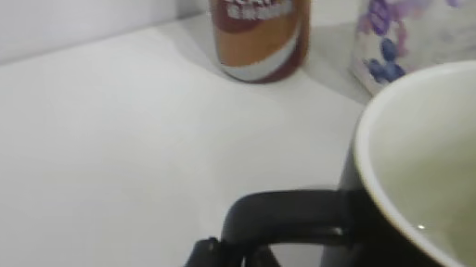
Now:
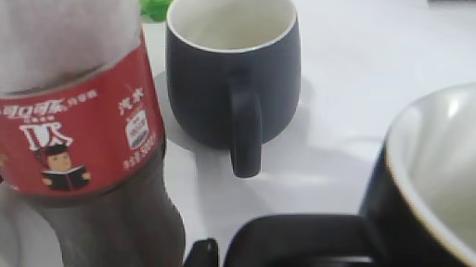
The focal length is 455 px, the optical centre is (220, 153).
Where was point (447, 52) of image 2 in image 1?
out of view
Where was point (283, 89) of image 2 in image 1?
out of view
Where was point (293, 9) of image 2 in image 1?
out of view
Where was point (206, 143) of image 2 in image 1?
out of view
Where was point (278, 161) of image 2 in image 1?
out of view
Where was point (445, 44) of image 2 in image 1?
out of view
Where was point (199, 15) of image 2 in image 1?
out of view
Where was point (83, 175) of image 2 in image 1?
out of view
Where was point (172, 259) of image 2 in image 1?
out of view
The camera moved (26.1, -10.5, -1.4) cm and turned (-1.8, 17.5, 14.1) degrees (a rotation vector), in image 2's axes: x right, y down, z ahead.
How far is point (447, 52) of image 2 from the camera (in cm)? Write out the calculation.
Match in image 1: out of view, so can't triangulate
Estimated depth ≈ 36.9 cm
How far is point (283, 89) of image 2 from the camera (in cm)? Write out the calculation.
Match in image 1: out of view, so can't triangulate
Estimated depth ≈ 28.3 cm
